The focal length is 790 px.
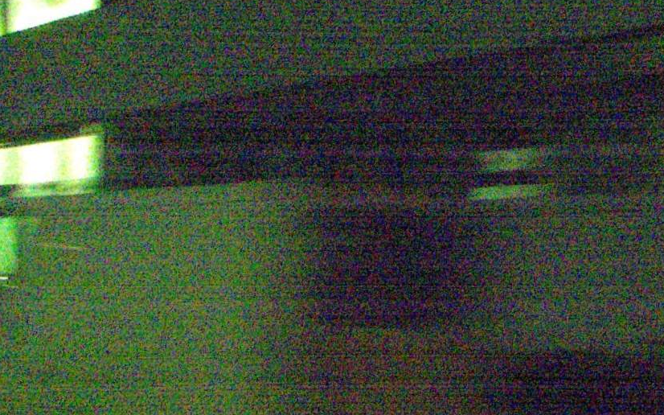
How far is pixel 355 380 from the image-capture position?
12.5 ft

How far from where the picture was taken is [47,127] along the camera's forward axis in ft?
45.3

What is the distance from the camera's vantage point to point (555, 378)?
6.95 m

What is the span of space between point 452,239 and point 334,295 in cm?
134

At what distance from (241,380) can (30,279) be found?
1856 millimetres

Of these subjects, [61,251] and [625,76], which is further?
[625,76]

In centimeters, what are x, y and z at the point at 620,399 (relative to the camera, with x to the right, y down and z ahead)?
(244, 156, 636)

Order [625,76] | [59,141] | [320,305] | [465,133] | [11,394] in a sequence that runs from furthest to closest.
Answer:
[59,141] > [465,133] > [625,76] > [11,394] > [320,305]

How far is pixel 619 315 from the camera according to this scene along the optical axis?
27.2 ft

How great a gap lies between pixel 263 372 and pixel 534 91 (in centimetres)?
545

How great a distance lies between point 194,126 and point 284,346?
329 inches

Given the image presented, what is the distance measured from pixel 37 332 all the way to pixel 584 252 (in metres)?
5.86

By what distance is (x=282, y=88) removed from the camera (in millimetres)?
10409

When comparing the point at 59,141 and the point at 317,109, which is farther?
the point at 59,141

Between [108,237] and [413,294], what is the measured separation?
174cm

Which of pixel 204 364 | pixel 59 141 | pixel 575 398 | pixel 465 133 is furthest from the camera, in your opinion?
pixel 59 141

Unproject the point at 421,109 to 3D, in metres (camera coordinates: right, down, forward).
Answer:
(1.08, -1.11, 9.39)

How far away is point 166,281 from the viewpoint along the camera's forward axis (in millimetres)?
4264

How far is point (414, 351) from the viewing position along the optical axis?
4187mm

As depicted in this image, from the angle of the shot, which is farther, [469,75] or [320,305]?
[469,75]

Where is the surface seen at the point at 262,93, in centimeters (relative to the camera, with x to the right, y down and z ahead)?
(-87, -143, 1073)

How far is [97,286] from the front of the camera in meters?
4.61

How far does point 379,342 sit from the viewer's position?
13.1ft
